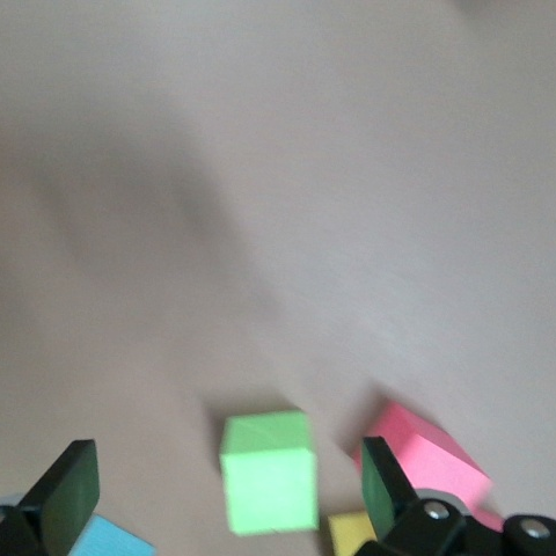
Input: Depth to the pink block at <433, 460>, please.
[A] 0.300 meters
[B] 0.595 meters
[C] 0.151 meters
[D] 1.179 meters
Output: A
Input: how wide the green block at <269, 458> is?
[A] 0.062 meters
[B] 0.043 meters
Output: A
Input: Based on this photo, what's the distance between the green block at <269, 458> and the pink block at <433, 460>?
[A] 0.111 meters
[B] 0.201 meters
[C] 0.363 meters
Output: A
